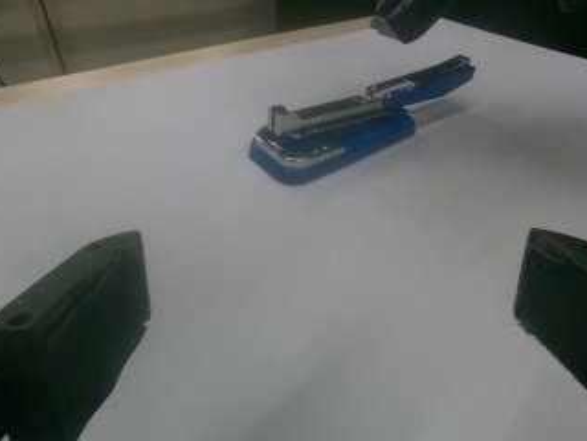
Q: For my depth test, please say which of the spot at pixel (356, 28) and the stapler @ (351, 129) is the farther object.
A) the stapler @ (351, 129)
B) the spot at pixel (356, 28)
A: B
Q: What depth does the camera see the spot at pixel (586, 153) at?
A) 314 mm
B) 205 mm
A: A
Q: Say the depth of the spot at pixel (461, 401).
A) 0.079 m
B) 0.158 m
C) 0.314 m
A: B
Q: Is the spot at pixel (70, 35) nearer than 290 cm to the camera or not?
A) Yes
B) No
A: A
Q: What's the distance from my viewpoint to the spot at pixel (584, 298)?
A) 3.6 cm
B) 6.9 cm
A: B
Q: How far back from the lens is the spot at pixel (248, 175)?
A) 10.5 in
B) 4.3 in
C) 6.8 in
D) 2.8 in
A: A
